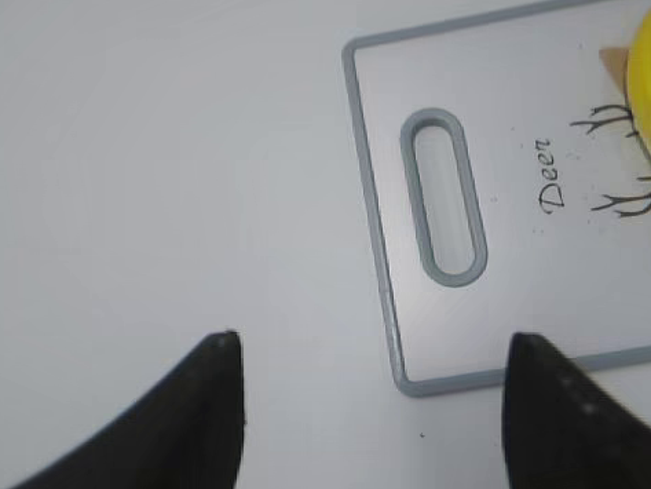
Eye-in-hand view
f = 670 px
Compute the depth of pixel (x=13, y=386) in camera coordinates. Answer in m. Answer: 0.442 meters.
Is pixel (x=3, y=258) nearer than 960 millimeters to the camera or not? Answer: Yes.
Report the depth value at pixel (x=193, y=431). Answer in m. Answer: 0.093 meters.
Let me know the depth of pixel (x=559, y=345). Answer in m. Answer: 0.390 meters.
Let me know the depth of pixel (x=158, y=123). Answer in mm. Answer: 456 millimeters.
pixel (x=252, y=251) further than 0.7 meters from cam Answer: No.
